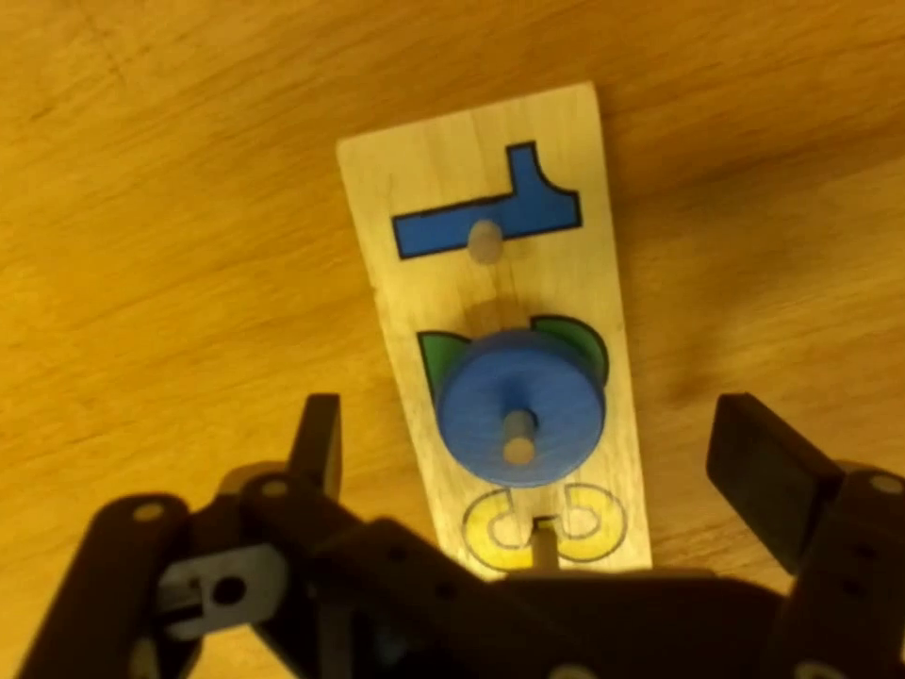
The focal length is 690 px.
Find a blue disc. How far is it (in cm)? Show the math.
Location: (520, 371)
Endpoints: (472, 472), (572, 346)
Size in pixels = √((572 − 472)² + (472 − 346)²) = 161 px
Actual size ≈ 3.9 cm
Depth = focal length × actual size ÷ size in pixels = 690 × 3.9 ÷ 161 = 16.7 cm
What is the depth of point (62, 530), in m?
0.22
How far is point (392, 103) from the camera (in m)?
0.15
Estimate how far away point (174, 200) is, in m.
0.17
